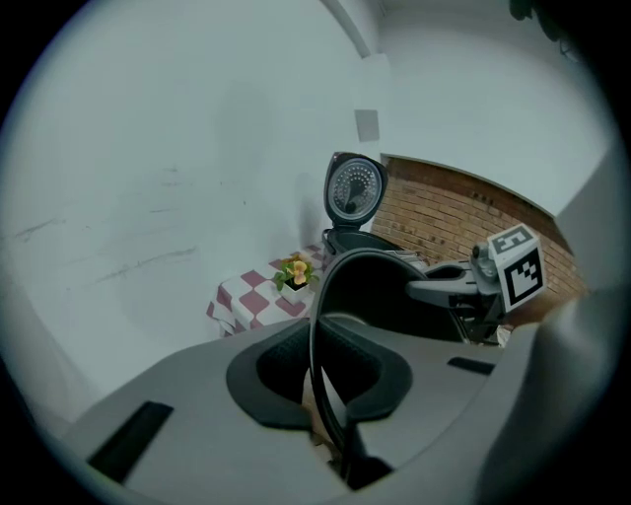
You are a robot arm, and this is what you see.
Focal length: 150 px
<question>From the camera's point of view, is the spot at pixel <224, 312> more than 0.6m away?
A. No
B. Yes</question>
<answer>A. No</answer>
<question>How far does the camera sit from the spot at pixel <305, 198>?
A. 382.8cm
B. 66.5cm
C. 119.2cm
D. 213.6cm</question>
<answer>B. 66.5cm</answer>
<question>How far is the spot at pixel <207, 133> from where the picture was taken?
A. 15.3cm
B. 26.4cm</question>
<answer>B. 26.4cm</answer>
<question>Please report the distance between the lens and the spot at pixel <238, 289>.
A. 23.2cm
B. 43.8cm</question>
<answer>B. 43.8cm</answer>
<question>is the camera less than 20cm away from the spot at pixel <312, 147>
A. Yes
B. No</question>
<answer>B. No</answer>
